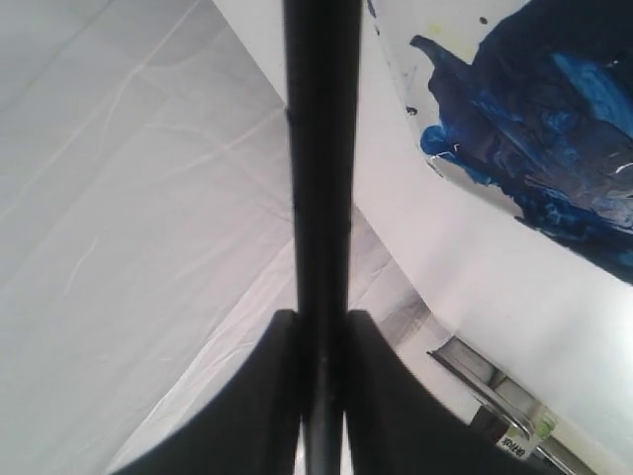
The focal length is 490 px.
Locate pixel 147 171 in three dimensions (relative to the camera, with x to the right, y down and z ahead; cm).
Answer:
(-17.8, -4.6, 51.6)

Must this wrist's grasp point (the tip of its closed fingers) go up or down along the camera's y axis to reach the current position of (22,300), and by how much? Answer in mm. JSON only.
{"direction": "down", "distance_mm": 55}

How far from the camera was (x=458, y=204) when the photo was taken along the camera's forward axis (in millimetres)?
362

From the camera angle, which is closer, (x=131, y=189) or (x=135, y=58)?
(x=135, y=58)

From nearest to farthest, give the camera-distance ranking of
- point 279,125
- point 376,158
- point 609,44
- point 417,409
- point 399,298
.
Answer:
point 417,409
point 609,44
point 376,158
point 279,125
point 399,298

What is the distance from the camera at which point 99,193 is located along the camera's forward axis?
49.5 centimetres

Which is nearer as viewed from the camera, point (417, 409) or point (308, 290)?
point (417, 409)

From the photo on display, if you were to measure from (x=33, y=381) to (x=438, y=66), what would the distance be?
0.56 meters

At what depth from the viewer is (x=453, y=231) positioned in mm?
423

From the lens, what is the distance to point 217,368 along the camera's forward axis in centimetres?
74.9

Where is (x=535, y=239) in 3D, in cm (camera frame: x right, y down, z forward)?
(13.9, 1.6, 31.1)

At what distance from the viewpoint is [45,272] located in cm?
50.1

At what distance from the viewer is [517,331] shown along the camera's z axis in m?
0.55

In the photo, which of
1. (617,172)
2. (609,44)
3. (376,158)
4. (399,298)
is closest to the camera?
(609,44)

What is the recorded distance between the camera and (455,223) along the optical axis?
0.40 m

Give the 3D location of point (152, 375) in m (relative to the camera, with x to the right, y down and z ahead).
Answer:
(-0.222, 0.218, 0.667)

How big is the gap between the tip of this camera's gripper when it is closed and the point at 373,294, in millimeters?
817

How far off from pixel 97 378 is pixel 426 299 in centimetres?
52.6

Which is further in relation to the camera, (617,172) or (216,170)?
(216,170)

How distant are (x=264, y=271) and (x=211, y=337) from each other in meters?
0.12

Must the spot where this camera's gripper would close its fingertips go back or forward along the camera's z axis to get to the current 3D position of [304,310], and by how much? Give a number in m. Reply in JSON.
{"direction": "back", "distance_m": 0.020}

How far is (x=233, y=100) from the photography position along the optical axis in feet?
1.77

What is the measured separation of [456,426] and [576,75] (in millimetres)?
144

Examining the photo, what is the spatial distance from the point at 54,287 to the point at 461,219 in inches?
16.38

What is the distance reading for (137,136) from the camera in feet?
1.61

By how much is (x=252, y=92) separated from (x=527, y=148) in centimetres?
37.7

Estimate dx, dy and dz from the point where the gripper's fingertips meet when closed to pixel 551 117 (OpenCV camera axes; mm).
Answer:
(93, -71, 78)
